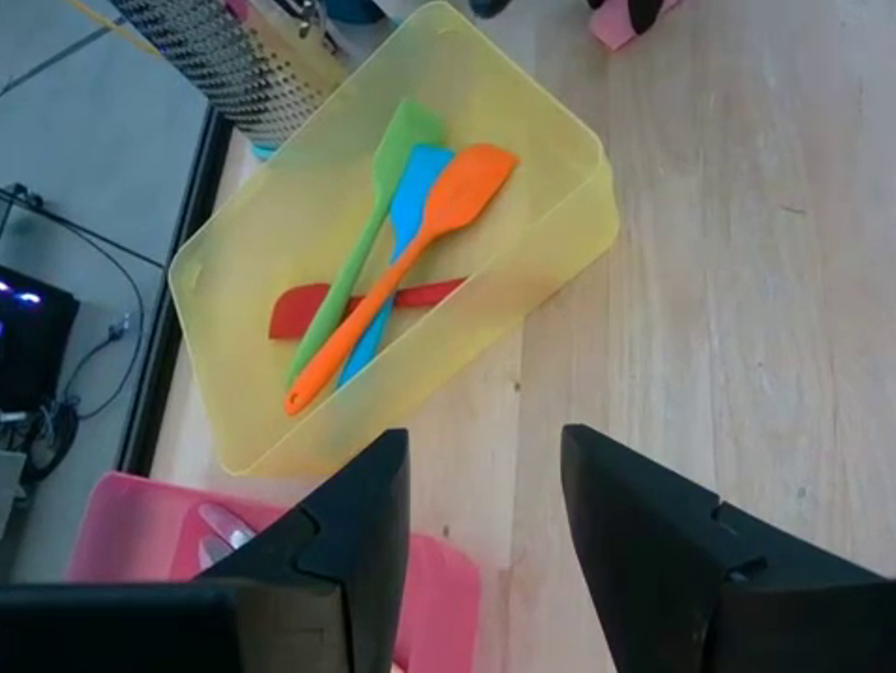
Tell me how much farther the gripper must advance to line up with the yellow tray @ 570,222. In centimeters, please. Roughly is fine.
19 centimetres
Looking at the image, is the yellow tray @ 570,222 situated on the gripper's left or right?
Right
